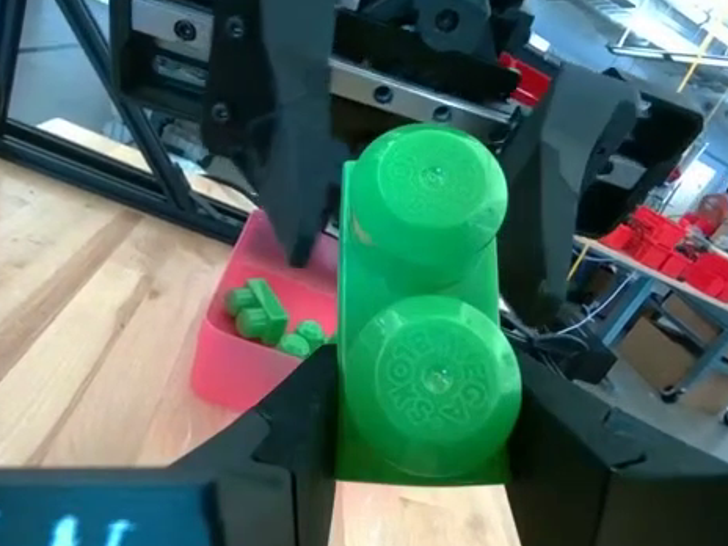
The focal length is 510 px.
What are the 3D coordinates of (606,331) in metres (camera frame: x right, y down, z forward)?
(1.540, 0.375, 3.218)

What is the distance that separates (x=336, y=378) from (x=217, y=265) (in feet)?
1.591

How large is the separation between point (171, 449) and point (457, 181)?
0.999 ft

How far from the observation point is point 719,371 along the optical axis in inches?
122.83

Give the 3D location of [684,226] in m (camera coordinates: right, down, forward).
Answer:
(1.728, -0.250, 2.724)

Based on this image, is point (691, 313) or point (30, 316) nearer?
point (30, 316)

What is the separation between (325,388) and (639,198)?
0.500 feet

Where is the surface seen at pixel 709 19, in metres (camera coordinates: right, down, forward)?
(2.759, -2.024, 4.042)

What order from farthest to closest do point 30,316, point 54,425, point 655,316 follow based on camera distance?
point 655,316 → point 30,316 → point 54,425

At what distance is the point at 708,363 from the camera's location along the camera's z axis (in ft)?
10.050

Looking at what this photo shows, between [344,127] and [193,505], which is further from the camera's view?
[344,127]

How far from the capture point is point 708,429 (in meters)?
3.099

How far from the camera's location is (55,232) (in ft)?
1.536

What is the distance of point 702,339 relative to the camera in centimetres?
314.8

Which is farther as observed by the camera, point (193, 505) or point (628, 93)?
point (628, 93)

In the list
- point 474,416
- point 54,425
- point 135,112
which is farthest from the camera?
point 135,112

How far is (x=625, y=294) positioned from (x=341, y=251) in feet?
11.377

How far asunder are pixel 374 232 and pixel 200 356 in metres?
0.302

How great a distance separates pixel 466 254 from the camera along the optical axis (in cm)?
8.4

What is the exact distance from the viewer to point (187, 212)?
581mm

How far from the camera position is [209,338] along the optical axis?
0.343 metres

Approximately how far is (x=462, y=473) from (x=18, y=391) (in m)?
0.329

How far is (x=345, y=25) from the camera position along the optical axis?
153 millimetres
